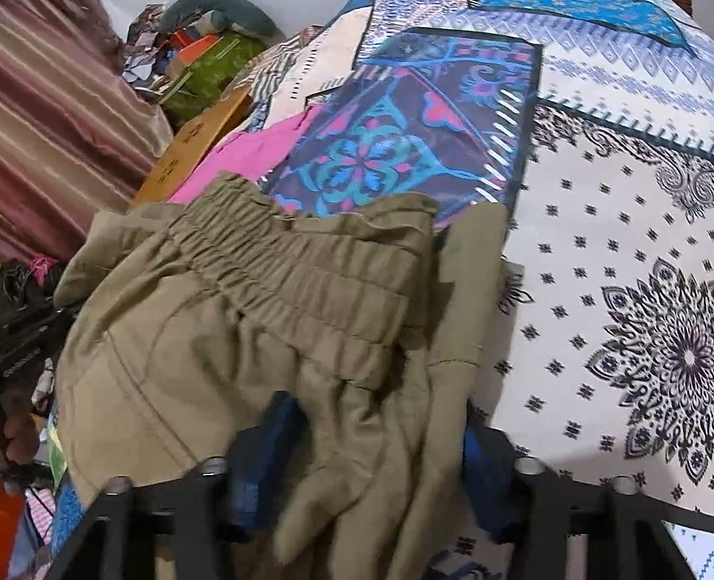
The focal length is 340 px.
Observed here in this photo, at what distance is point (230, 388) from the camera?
4.56 inches

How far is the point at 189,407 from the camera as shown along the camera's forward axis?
0.358 ft

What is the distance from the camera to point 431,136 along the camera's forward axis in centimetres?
20.2

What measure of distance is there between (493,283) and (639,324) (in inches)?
3.28

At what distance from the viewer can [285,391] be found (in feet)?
0.352

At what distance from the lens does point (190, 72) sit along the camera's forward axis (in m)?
1.175

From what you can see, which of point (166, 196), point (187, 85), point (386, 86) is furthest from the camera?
point (187, 85)

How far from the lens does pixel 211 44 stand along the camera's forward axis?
1200mm

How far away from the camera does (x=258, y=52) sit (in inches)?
54.90

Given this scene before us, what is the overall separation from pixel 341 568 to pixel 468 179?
0.646 feet

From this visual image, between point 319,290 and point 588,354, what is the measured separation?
0.118 metres

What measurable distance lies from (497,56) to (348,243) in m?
0.198

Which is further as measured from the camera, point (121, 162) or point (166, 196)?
point (121, 162)

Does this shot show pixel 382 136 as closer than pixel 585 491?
No

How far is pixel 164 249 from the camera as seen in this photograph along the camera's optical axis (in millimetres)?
151

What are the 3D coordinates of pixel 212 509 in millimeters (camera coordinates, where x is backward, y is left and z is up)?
(-58, 32, -47)

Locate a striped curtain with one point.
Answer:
(19, 119)

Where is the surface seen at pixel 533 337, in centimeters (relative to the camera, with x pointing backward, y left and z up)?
(-13.8, -7.9, -2.0)

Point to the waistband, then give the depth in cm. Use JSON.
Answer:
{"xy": [295, 268], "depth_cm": 13.6}
